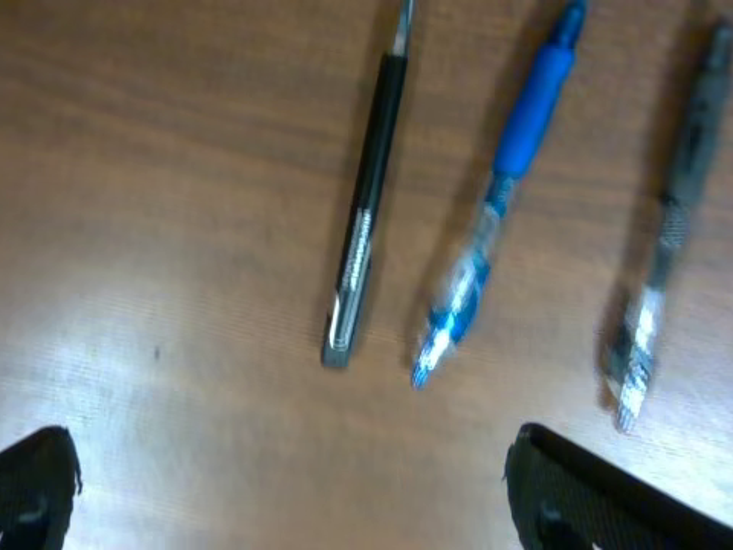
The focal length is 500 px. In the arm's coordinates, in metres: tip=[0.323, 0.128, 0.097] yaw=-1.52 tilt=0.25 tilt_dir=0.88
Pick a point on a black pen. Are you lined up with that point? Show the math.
Black pen: pixel (355, 262)
Going straight down, the gripper lands at: (347, 293)
Gap right in the image ≈ 0.003 m
Gap up in the image ≈ 0.013 m
Image right, in the arm's axes = (cos(yaw), sin(yaw)) = (cos(-1.52), sin(-1.52)) = (0.051, -0.999)
Image up, in the arm's axes = (-sin(yaw), cos(yaw)) = (0.999, 0.051)
Move = gap right · image right + gap up · image up = 0.003 · (0.051, -0.999) + 0.013 · (0.999, 0.051) = (0.013, -0.002) m
Goal = tip + move = (0.323, 0.128) + (0.013, -0.002) = (0.336, 0.126) m
Length of the move = √(0.013² + (-0.002)²) = 0.013 m
Lined up (within 0.02 m)? 0.013 < 0.02, so yes
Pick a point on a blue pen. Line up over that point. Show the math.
Blue pen: pixel (454, 310)
Going straight down, the gripper lands at: (347, 293)
Gap right in the image ≈ 0.040 m
Gap up in the image ≈ -0.004 m
Image right, in the arm's axes = (cos(yaw), sin(yaw)) = (cos(-1.52), sin(-1.52)) = (0.051, -0.999)
Image up, in the arm's axes = (-sin(yaw), cos(yaw)) = (0.999, 0.051)
Move = gap right · image right + gap up · image up = 0.040 · (0.051, -0.999) + (-0.004) · (0.999, 0.051) = (-0.002, -0.040) m
Goal = tip + move = (0.323, 0.128) + (-0.002, -0.040) = (0.321, 0.088) m
Length of the move = √((-0.002)² + (-0.040)²) = 0.040 m
Already lined up (within 0.02 m)? 0.040 ≥ 0.02, so no
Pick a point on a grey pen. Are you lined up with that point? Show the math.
Grey pen: pixel (632, 346)
Going straight down, the gripper lands at: (347, 293)
Gap right in the image ≈ 0.103 m
Gap up in the image ≈ -0.014 m
Image right, in the arm's axes = (cos(yaw), sin(yaw)) = (cos(-1.52), sin(-1.52)) = (0.051, -0.999)
Image up, in the arm's axes = (-sin(yaw), cos(yaw)) = (0.999, 0.051)
Move = gap right · image right + gap up · image up = 0.103 · (0.051, -0.999) + (-0.014) · (0.999, 0.051) = (-0.009, -0.104) m
Goal = tip + move = (0.323, 0.128) + (-0.009, -0.104) = (0.314, 0.024) m
Length of the move = √((-0.009)² + (-0.104)²) = 0.104 m
Lined up (within 0.02 m)? 0.104 ≥ 0.02, so no
